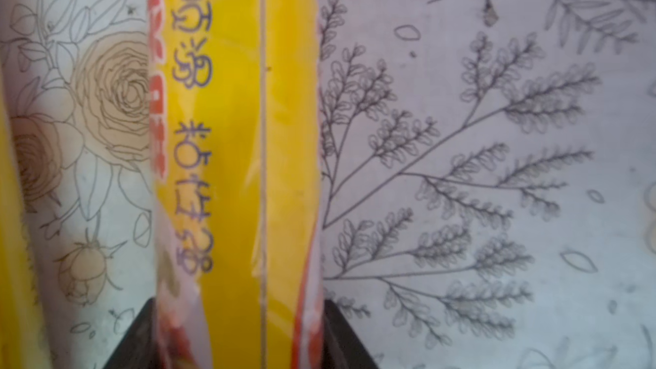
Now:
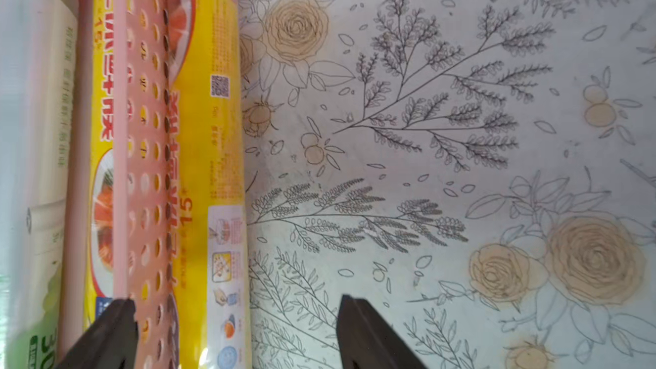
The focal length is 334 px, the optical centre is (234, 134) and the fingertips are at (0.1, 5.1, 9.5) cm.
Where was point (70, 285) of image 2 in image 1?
out of view
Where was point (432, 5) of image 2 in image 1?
[378, 38]
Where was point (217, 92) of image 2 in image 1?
out of view
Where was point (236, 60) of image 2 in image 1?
out of view
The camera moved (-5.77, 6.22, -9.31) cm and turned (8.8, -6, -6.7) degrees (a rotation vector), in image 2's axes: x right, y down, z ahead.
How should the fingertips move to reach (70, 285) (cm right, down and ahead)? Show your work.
Same point in image 1: out of view, so can't triangulate
Depth by eye ≈ 20.3 cm
Right of the camera ≈ -10.0 cm
Down from the camera ≈ 8.6 cm
From the fingertips = (right, down, depth) - fingertips = (-10.0, 8.6, 20.3) - (0.1, 5.1, 9.5) = (-10.1, 3.5, 10.8) cm
Between the fingers? no
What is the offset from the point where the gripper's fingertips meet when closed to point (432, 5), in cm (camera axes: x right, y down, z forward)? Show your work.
Same point in image 1: (378, 38)
Lens distortion: small
With the camera's turn undone = (378, 38) rotated by (-8.8, 6, 6.7) degrees = (424, 108)
Parallax in y = 108 - 5 = 103 px
Pixels from centre = 108 - 134 = -26 px
Depth = (focal length · move down - pixels from centre · move ahead) / parallax = (334 · 6.22 - (-26) · (-9.31)) / 103 = (2077.48 - 242.06) / 103 = 1835.42 / 103 = 17.8 cm
Right of the camera ≈ 10.6 cm
Down from the camera ≈ -6.5 cm
From the fingertips = (right, down, depth) - fingertips = (10.6, -6.5, 17.8) - (0.1, 5.1, 9.5) = (10.5, -11.6, 8.3) cm
Between the fingers? no
